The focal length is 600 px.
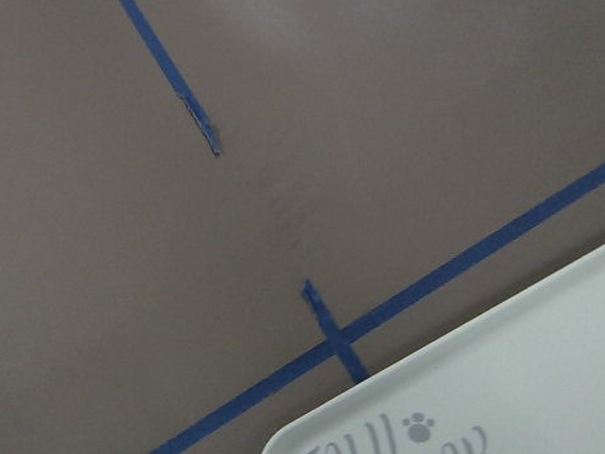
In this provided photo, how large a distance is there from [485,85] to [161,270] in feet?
0.787

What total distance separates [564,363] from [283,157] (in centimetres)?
20.5

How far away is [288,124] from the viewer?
0.401 metres

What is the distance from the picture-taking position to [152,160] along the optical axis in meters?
0.411

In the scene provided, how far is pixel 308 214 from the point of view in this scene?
1.256 ft

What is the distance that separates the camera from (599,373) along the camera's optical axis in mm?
331

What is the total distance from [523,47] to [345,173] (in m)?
0.140

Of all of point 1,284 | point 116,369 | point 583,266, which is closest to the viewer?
point 583,266

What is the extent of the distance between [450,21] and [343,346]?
0.225 metres

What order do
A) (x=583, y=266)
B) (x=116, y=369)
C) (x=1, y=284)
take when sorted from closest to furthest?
1. (x=583, y=266)
2. (x=116, y=369)
3. (x=1, y=284)

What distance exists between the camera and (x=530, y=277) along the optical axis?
351 mm

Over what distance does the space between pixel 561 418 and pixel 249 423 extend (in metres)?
0.172

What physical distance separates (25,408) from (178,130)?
207 millimetres

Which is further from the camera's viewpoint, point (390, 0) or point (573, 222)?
point (390, 0)

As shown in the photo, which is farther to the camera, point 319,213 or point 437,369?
point 319,213

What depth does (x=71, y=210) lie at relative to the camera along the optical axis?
412mm

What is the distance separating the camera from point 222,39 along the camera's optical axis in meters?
0.426

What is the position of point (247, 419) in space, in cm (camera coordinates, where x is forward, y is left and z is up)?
(35.8, 3.3, -11.4)

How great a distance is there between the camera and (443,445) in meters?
0.335

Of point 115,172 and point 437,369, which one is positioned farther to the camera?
point 115,172

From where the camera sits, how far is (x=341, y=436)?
0.344 meters

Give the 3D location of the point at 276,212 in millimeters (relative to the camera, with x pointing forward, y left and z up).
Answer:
(387, 17, 10)

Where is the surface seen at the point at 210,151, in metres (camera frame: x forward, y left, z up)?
(0.406, 0.062, 0.052)
